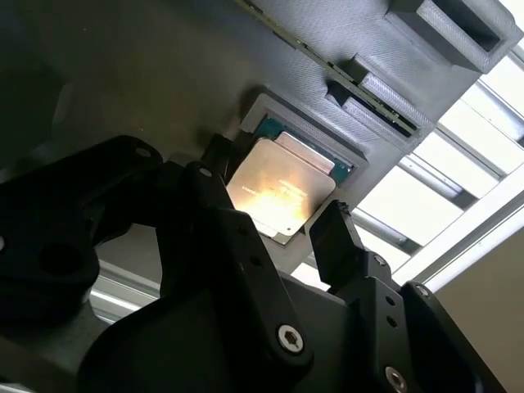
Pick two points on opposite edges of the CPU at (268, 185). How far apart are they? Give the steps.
Real size ≈ 4.2 cm
Edges: (239, 165), (311, 216)
Size in pixels = √((311 - 239)² + (216 - 165)²) = 88 px
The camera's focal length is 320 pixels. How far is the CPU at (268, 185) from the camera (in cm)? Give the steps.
Depth = focal length × real size / size in pixels = 320 × 4.2 / 88 = 15.3 cm
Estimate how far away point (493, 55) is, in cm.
10.7
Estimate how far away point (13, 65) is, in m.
0.129
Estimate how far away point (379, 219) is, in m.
0.181
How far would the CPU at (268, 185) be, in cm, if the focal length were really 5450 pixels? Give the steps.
Depth = focal length × real size / size in pixels = 5450 × 4.2 / 88 = 260.1 cm
